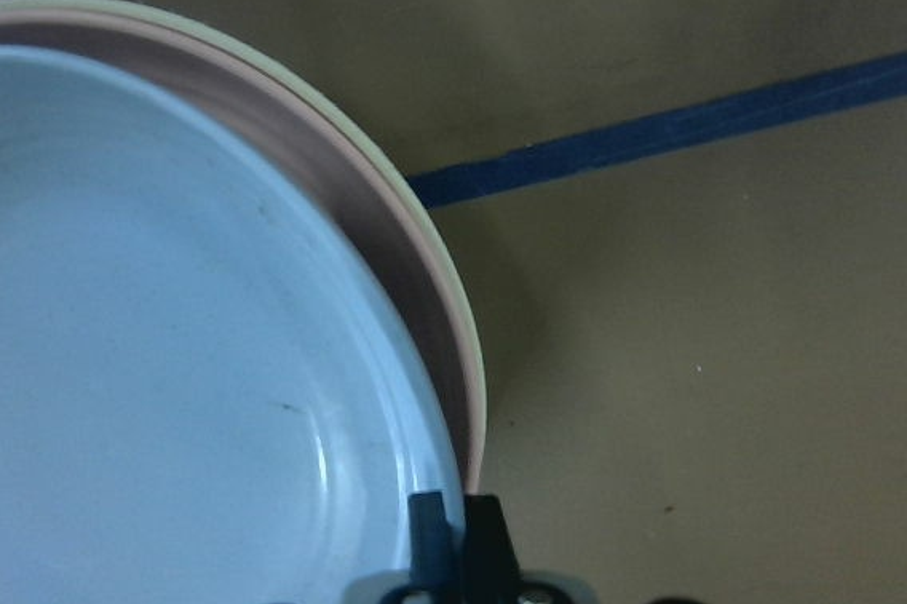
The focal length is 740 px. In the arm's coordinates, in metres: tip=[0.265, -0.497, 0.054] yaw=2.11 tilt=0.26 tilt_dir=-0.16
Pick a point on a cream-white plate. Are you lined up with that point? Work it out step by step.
Cream-white plate: pixel (93, 2)
Where the gripper would land: (466, 474)
Offset right in the image ≈ -0.081 m
Offset up in the image ≈ 0.114 m
Image right, in the arm's axes = (cos(yaw), sin(yaw)) = (cos(2.11), sin(2.11)) = (-0.513, 0.858)
Image up, in the arm's axes = (-sin(yaw), cos(yaw)) = (-0.858, -0.513)
Move = offset right * image right + offset up * image up = -0.081 * (-0.513, 0.858) + 0.114 * (-0.858, -0.513) = (-0.056, -0.128) m
Goal = tip + move = (0.265, -0.497) + (-0.056, -0.128) = (0.209, -0.625) m
Distance to move = sqrt((-0.056)^2 + (-0.128)^2) = 0.140 m
Lined up (within 0.02 m)? 0.140 >= 0.02, so no
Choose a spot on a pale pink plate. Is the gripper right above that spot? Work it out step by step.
Pale pink plate: pixel (304, 115)
Where the gripper would land: (466, 474)
Offset right in the image ≈ -0.036 m
Offset up in the image ≈ 0.089 m
Image right, in the arm's axes = (cos(yaw), sin(yaw)) = (cos(2.11), sin(2.11)) = (-0.513, 0.858)
Image up, in the arm's axes = (-sin(yaw), cos(yaw)) = (-0.858, -0.513)
Move = offset right * image right + offset up * image up = -0.036 * (-0.513, 0.858) + 0.089 * (-0.858, -0.513) = (-0.058, -0.077) m
Goal = tip + move = (0.265, -0.497) + (-0.058, -0.077) = (0.207, -0.574) m
Distance to move = sqrt((-0.058)^2 + (-0.077)^2) = 0.096 m
Lined up (within 0.02 m)? 0.096 >= 0.02, so no
